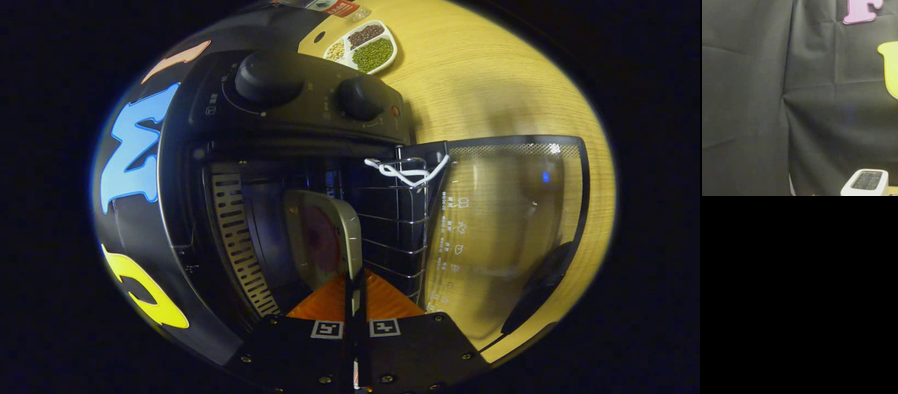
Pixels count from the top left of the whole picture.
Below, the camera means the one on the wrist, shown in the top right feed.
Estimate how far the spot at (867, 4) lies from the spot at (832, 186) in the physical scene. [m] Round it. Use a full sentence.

A string stretched from the spot at (832, 186) to the spot at (867, 4) would measure 1.12 meters.

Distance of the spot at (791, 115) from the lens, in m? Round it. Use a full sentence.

From where the picture was taken, the spot at (791, 115) is about 0.90 meters away.

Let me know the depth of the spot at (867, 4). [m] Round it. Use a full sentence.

The distance between the camera and the spot at (867, 4) comes out to 0.81 meters.

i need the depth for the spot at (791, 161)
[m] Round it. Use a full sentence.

The distance between the camera and the spot at (791, 161) comes out to 0.89 meters.

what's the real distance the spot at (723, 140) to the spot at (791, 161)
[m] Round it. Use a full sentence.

The segment joining the spot at (723, 140) and the spot at (791, 161) has a length of 0.43 meters.

